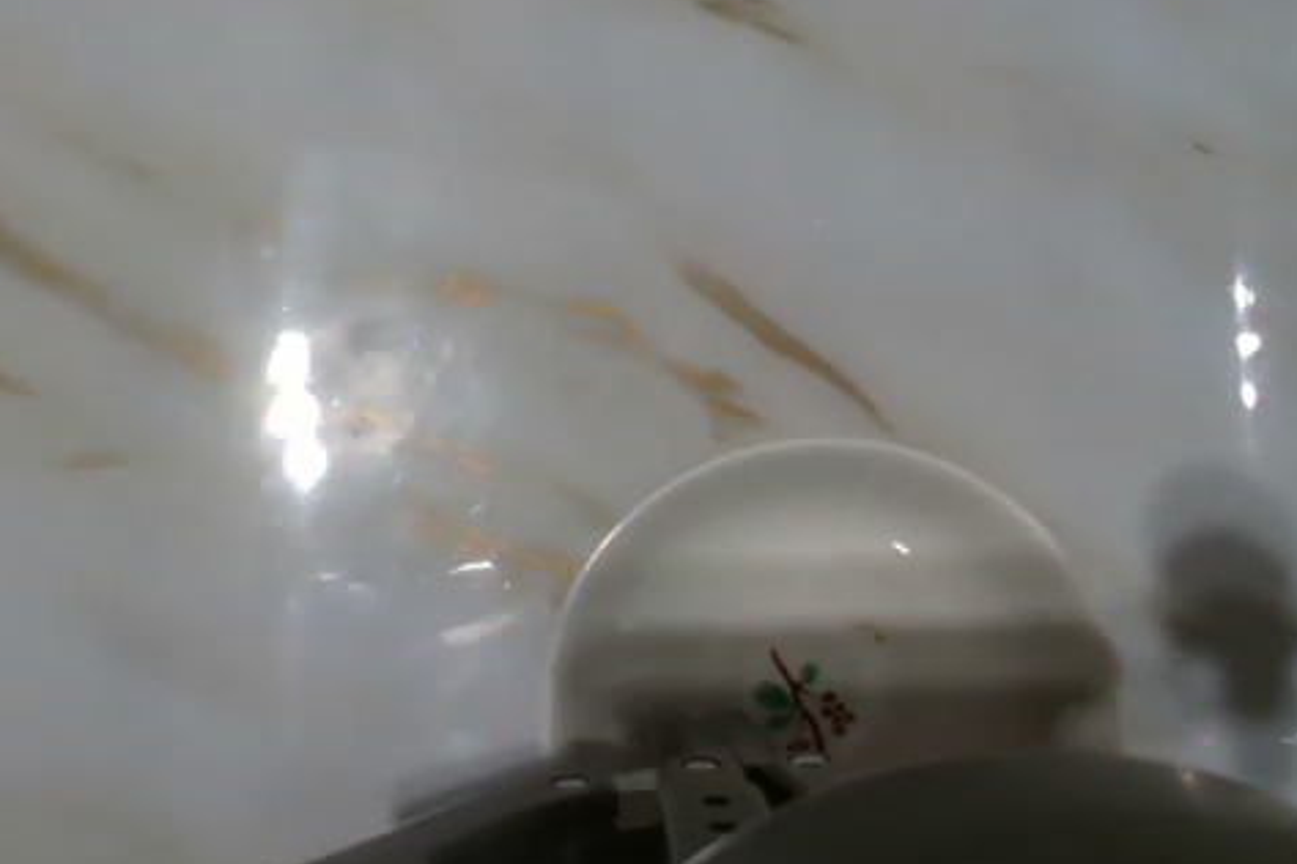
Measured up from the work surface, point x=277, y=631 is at 0.0 cm.
